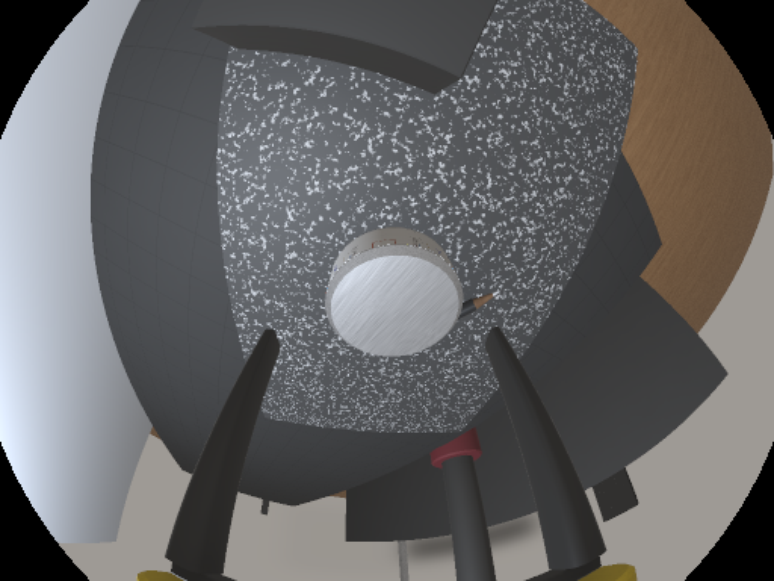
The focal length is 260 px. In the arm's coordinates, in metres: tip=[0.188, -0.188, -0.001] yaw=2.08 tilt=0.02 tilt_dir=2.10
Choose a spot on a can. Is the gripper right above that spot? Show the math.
Can: pixel (393, 292)
Going straight down, the gripper lands at: (381, 302)
Error right in the picture ≈ 0.007 m
Error up in the picture ≈ 0.007 m
Picture right, in the arm's axes = (cos(yaw), sin(yaw)) = (cos(2.08), sin(2.08)) = (-0.487, 0.873)
Picture up, in the arm's axes = (-sin(yaw), cos(yaw)) = (-0.873, -0.487)
Move = error right × picture right + error up × picture up = 0.007 × (-0.487, 0.873) + 0.007 × (-0.873, -0.487) = (-0.010, 0.003) m
Target = tip + move = (0.188, -0.188) + (-0.010, 0.003) = (0.178, -0.185) m
Distance to move = √((-0.010)² + 0.003²) = 0.010 m
Lined up (within 0.02 m)? 0.010 < 0.02, so yes
